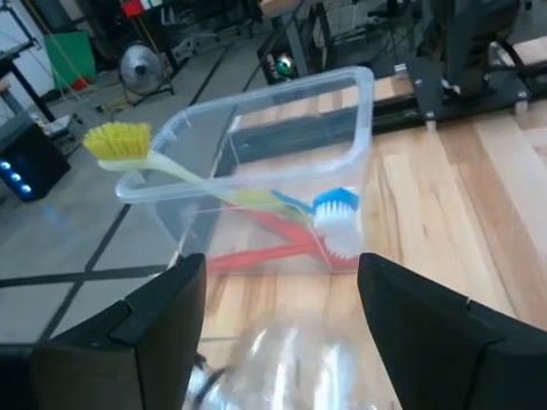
Measured against the yellow-green brush at (117, 141), the red brush at (303, 247) falls to the right in the image.
the on-screen vertical direction for getting the yellow-green brush at (117, 141) to the red brush at (303, 247) is down
